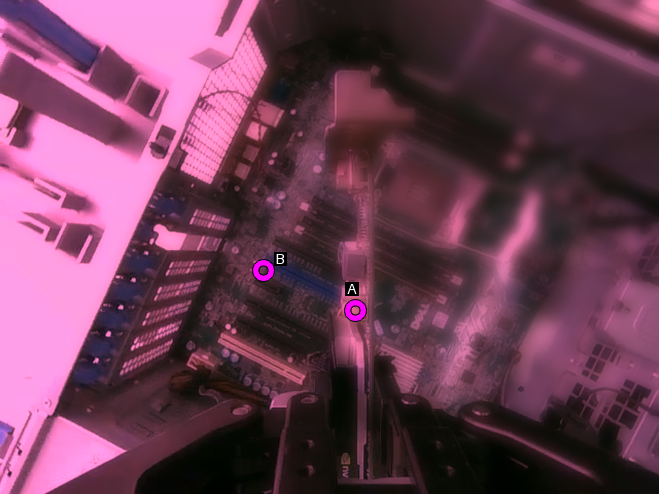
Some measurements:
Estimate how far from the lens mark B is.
approx. 0.379 meters
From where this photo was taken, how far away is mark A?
approx. 0.152 meters
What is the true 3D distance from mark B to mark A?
approx. 0.238 meters
